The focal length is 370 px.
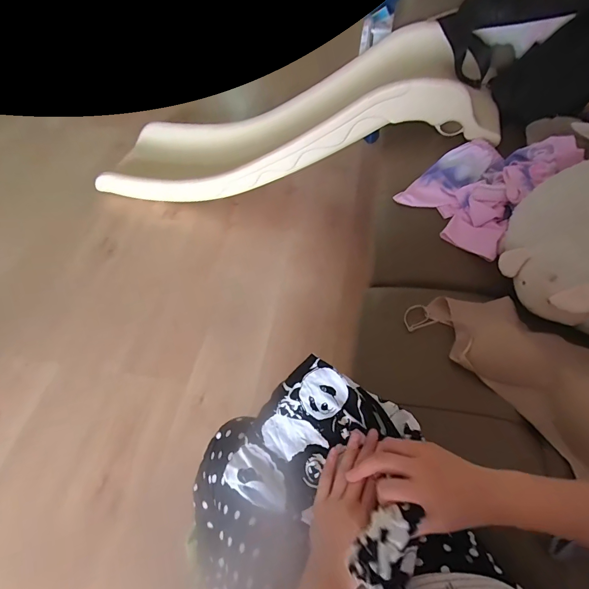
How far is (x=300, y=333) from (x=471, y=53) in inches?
35.09

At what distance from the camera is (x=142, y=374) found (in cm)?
107.6

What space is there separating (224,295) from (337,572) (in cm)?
98.4

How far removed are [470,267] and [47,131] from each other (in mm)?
1954

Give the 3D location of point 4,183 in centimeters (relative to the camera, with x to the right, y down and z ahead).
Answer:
(-126.6, -48.4, 162.5)

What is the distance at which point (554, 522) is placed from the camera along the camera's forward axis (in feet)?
1.108

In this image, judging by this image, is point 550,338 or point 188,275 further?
point 188,275

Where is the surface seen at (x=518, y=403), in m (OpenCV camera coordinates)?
(0.350, 0.170, 0.582)

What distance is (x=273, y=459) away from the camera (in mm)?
456

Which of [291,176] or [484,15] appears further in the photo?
[291,176]

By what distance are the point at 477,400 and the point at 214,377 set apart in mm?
682

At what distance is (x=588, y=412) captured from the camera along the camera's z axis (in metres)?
0.538

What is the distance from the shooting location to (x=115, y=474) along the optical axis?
90.3cm

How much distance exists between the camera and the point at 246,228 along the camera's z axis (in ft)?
4.458

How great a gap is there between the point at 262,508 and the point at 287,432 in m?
0.091

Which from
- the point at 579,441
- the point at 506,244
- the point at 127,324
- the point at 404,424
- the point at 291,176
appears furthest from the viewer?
the point at 291,176

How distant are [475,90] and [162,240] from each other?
1089 mm

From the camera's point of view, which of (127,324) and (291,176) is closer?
(127,324)

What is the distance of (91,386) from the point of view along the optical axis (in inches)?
41.13

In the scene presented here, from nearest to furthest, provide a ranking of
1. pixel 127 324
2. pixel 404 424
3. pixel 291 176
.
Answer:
1. pixel 404 424
2. pixel 127 324
3. pixel 291 176

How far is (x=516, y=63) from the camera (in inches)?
41.52

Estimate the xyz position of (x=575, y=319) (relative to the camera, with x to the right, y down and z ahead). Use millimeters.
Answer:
(462, 42, 612)

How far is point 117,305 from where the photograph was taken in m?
1.197
